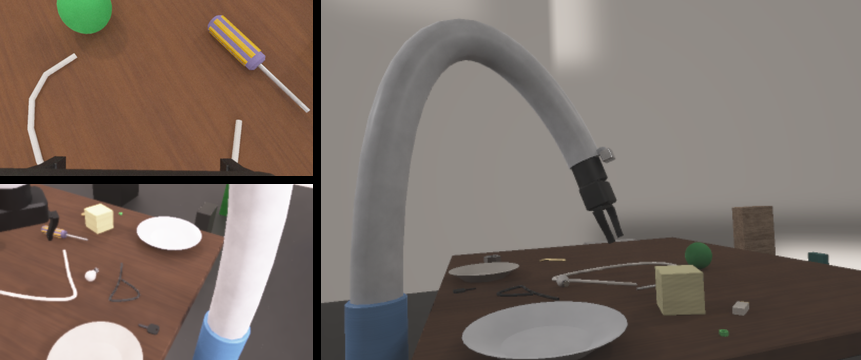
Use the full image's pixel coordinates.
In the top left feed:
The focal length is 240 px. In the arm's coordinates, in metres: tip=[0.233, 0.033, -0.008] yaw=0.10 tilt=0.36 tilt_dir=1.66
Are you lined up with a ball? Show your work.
Ball: at (85, 14)
Spot straight below the gripper: (147, 170)
Offset right in the picture ≈ -0.065 m
Offset up in the picture ≈ 0.150 m
Picture right, in the arm's axes = (cos(yaw), sin(yaw)) = (cos(0.10), sin(0.10)) = (0.995, 0.100)
Picture up, in the arm's axes = (-sin(yaw), cos(yaw)) = (-0.100, 0.995)
Move = offset right × picture right + offset up × picture up = -0.065 × (0.995, 0.100) + 0.150 × (-0.100, 0.995) = (-0.080, 0.143) m
New position = tip + move = (0.233, 0.033) + (-0.080, 0.143) = (0.153, 0.176) m
Distance to move = √((-0.080)² + 0.143²) = 0.164 m
Lined up (within 0.02 m)? 0.164 ≥ 0.02, so no
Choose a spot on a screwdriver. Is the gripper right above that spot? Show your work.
Screwdriver: at (244, 51)
Spot straight below the gripper: (147, 170)
Offset right in the picture ≈ 0.104 m
Offset up in the picture ≈ 0.123 m
Picture right, in the arm's axes = (cos(yaw), sin(yaw)) = (cos(0.10), sin(0.10)) = (0.995, 0.100)
Picture up, in the arm's axes = (-sin(yaw), cos(yaw)) = (-0.100, 0.995)
Move = offset right × picture right + offset up × picture up = 0.104 × (0.995, 0.100) + 0.123 × (-0.100, 0.995) = (0.091, 0.133) m
New position = tip + move = (0.233, 0.033) + (0.091, 0.133) = (0.324, 0.166) m
Distance to move = √(0.091² + 0.133²) = 0.161 m
Lined up (within 0.02 m)? 0.161 ≥ 0.02, so no
